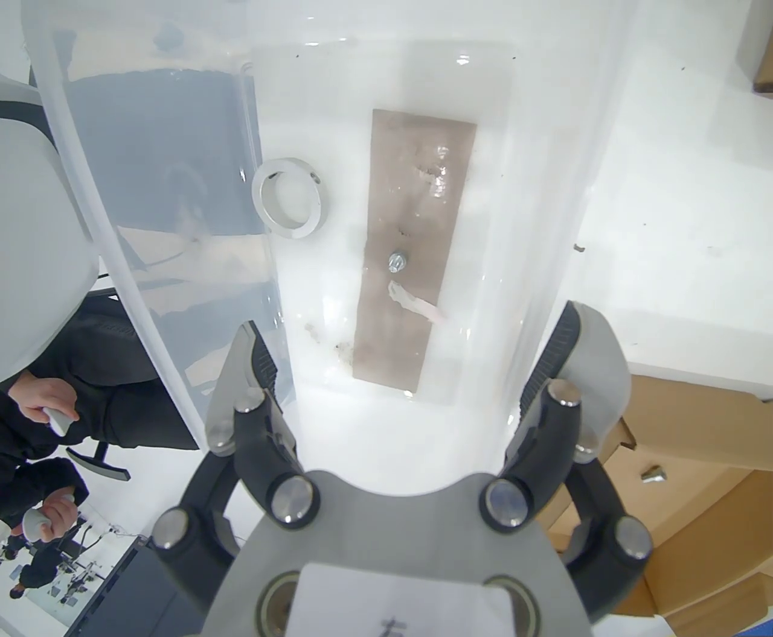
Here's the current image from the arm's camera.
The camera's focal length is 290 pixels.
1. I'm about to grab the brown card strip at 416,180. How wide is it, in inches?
2.3 in
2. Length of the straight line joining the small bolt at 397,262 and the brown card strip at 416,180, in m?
0.056 m
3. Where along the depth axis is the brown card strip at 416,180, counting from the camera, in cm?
17.5 cm
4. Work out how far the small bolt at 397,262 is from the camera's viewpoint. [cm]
20.4 cm
